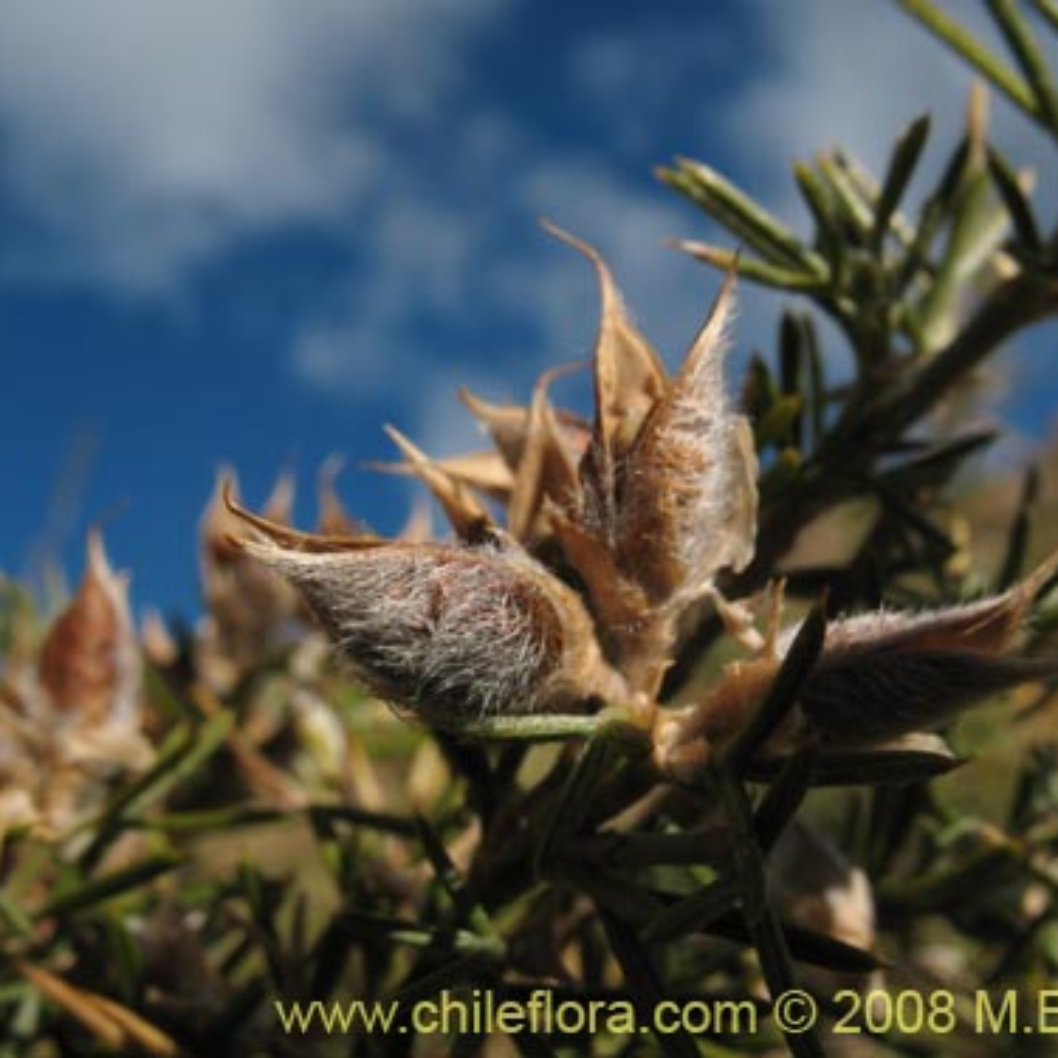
* **measured distance the fuzzy hairy pod at [444, 622] to the dried seed pod at [876, 675]:** 0.6 inches.
